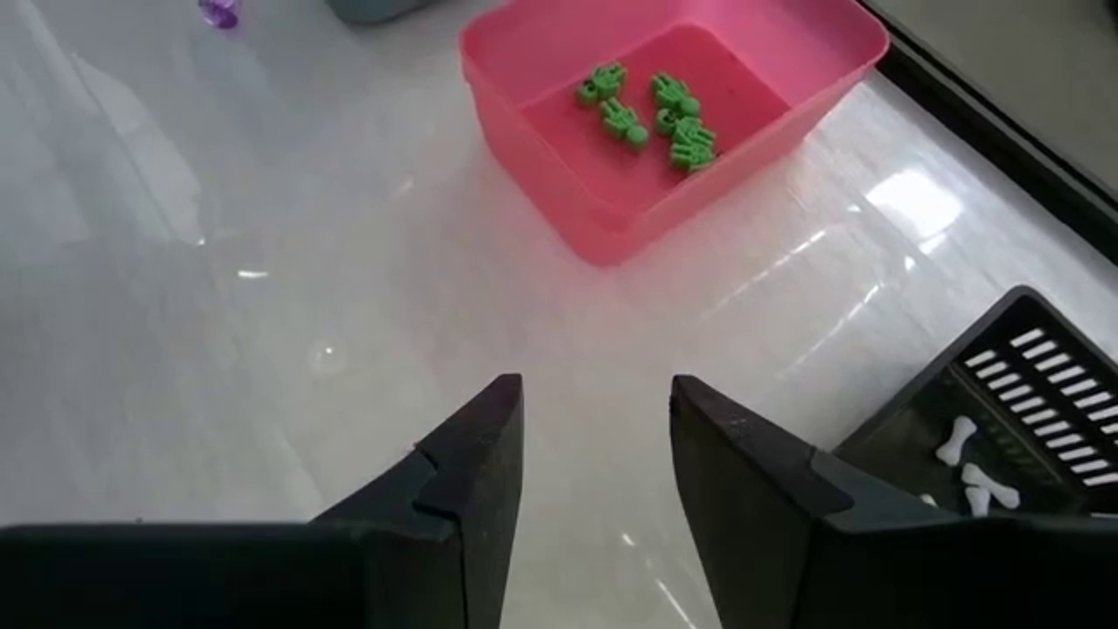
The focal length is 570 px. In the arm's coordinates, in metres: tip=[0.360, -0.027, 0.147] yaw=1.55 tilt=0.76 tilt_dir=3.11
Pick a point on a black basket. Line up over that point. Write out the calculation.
Black basket: pixel (1022, 376)
Where the gripper would land: (576, 489)
Gap right in the image ≈ 0.204 m
Gap up in the image ≈ 0.048 m
Image right, in the arm's axes = (cos(yaw), sin(yaw)) = (cos(1.55), sin(1.55)) = (0.021, 1.000)
Image up, in the arm's axes = (-sin(yaw), cos(yaw)) = (-1.000, 0.021)
Move = gap right × image right + gap up × image up = 0.204 × (0.021, 1.000) + 0.048 × (-1.000, 0.021) = (-0.044, 0.205) m
Goal = tip + move = (0.360, -0.027) + (-0.044, 0.205) = (0.316, 0.178) m
Length of the move = √((-0.044)² + 0.205²) = 0.210 m
Already lined up (within 0.02 m)? 0.210 ≥ 0.02, so no
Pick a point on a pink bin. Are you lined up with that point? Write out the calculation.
Pink bin: pixel (771, 58)
Where the gripper would land: (576, 489)
Gap right in the image ≈ 0.117 m
Gap up in the image ≈ 0.242 m
Image right, in the arm's axes = (cos(yaw), sin(yaw)) = (cos(1.55), sin(1.55)) = (0.021, 1.000)
Image up, in the arm's axes = (-sin(yaw), cos(yaw)) = (-1.000, 0.021)
Move = gap right × image right + gap up × image up = 0.117 × (0.021, 1.000) + 0.242 × (-1.000, 0.021) = (-0.240, 0.122) m
Goal = tip + move = (0.360, -0.027) + (-0.240, 0.122) = (0.120, 0.095) m
Length of the move = √((-0.240)² + 0.122²) = 0.269 m
Lined up (within 0.02 m)? 0.269 ≥ 0.02, so no
